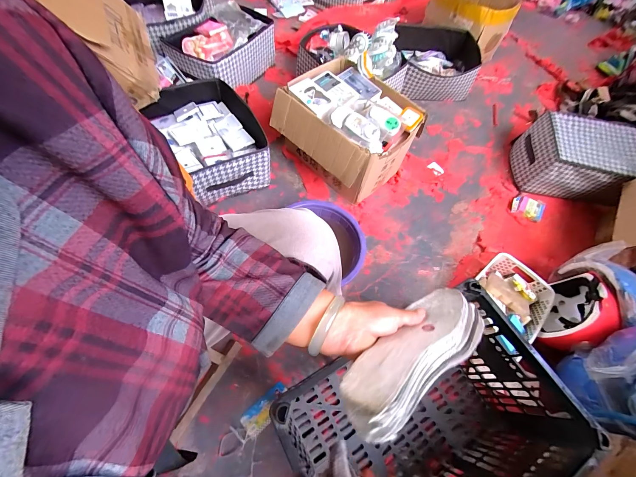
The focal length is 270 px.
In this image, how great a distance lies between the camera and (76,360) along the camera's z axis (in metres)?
0.16

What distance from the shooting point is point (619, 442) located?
546 mm

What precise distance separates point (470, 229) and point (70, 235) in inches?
43.29

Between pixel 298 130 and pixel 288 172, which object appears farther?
pixel 288 172

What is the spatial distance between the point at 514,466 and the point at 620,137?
4.024 ft

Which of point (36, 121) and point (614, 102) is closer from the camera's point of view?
point (36, 121)

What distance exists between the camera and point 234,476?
0.61 metres

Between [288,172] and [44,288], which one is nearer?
[44,288]

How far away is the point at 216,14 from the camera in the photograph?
1.24 m

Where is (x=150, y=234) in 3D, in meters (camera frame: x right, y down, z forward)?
(-0.119, -0.003, 0.194)

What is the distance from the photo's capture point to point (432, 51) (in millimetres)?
1376

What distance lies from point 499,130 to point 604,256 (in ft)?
2.47

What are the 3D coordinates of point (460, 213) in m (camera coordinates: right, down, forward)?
(0.537, -0.096, 1.033)

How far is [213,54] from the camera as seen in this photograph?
1.18 metres

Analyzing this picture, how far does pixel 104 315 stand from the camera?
0.18 meters

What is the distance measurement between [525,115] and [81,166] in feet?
5.81

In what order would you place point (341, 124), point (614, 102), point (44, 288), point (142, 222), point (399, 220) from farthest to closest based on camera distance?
1. point (614, 102)
2. point (399, 220)
3. point (341, 124)
4. point (142, 222)
5. point (44, 288)

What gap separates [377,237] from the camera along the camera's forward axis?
3.124 feet

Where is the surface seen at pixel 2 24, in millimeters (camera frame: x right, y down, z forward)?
(-144, -98, 125)

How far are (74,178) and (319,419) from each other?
71.4 cm

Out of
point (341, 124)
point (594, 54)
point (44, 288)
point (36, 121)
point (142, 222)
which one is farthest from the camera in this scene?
point (594, 54)

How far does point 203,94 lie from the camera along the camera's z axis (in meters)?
1.05

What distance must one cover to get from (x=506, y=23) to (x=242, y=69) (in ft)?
4.24
